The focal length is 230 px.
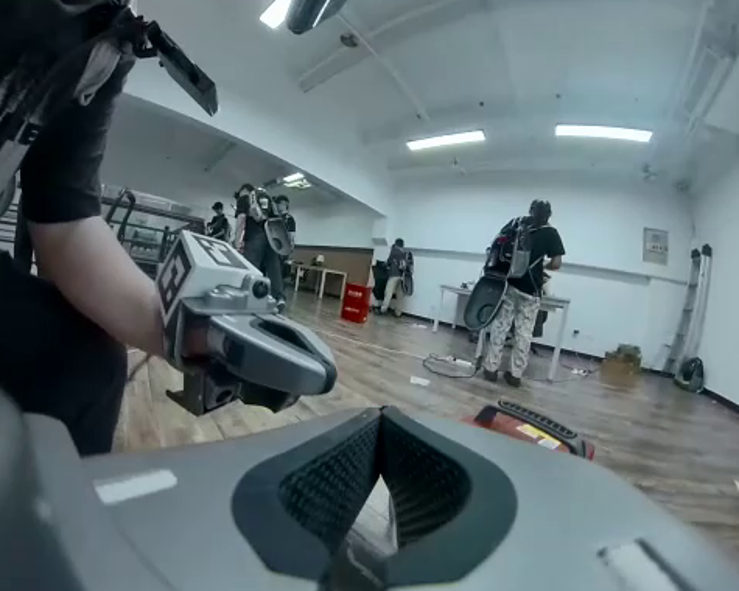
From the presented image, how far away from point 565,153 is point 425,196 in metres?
2.62

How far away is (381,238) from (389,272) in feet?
2.65

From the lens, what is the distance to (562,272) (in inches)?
123.18

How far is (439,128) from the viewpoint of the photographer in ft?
9.95

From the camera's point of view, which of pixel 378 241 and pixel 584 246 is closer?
pixel 584 246

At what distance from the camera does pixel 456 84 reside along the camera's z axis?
7.165 feet

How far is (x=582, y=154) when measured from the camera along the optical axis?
249.0 centimetres

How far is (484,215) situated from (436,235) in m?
0.96

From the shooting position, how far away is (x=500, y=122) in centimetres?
258.0

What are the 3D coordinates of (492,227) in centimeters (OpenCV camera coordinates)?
(213.8, -118.9, 372.0)

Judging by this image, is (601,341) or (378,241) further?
(378,241)

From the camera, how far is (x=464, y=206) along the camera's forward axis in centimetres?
398.0

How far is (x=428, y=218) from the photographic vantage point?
4.37 meters

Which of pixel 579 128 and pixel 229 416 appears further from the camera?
pixel 579 128

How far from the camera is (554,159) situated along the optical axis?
2.87m

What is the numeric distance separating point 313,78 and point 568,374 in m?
4.64

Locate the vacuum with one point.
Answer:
(531, 433)

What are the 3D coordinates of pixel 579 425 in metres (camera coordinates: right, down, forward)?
(1.287, 0.818, 1.036)
